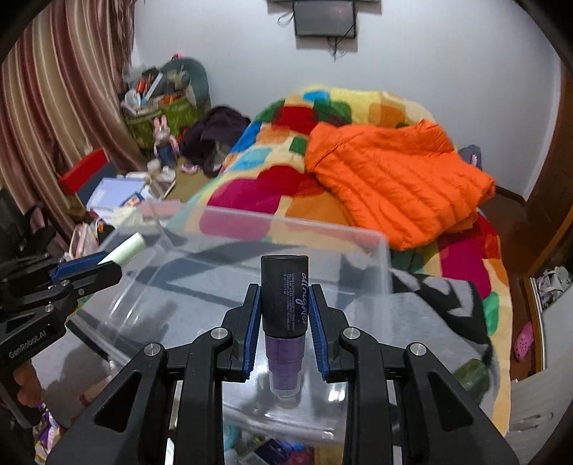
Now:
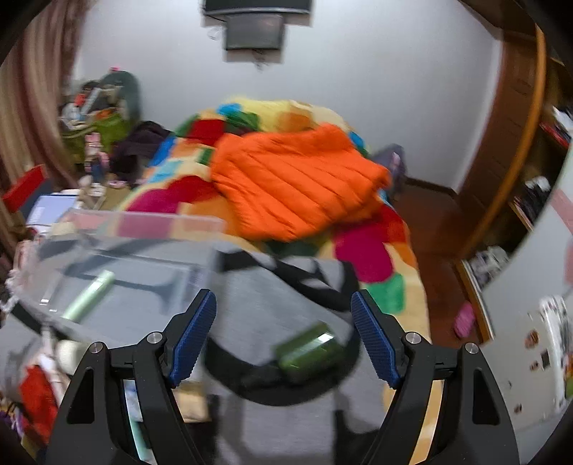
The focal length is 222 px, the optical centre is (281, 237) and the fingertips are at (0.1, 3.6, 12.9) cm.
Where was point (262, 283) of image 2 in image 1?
[410, 310]
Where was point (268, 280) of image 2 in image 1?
[415, 306]
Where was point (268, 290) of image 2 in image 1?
[417, 320]
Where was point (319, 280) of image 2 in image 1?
[459, 306]
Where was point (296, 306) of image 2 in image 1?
[443, 337]
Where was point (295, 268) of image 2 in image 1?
[436, 291]
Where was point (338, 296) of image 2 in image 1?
[475, 325]
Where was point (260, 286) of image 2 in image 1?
[408, 314]
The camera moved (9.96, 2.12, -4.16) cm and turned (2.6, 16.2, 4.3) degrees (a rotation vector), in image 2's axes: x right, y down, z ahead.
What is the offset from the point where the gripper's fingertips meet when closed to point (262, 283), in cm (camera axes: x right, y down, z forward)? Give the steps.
Same point in image 1: (410, 310)
Lens distortion: too large to triangulate
Estimated depth: about 24.9 cm
Right of the camera = (x - centre x) * depth / focal length = (262 - 281) * 24.9 / 222 = -2.1 cm
Down from the camera = (y - centre y) * depth / focal length = (283 - 237) * 24.9 / 222 = 5.2 cm
Offset = (right, down, depth) - fingertips = (-2.1, 5.2, 24.9) - (0.1, 3.6, 12.9) = (-2.2, 1.6, 12.0) cm
Between the fingers? no
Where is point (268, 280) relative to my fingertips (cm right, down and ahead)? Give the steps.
Same point in image 1: (415, 306)
Lens distortion: too large to triangulate
Estimated depth: about 25.0 cm
Right of the camera = (x - centre x) * depth / focal length = (268 - 281) * 25.0 / 222 = -1.5 cm
Down from the camera = (y - centre y) * depth / focal length = (280 - 237) * 25.0 / 222 = 4.8 cm
Offset = (right, down, depth) - fingertips = (-1.5, 4.8, 25.0) - (0.1, 3.6, 12.9) = (-1.6, 1.2, 12.1) cm
Between the fingers? no
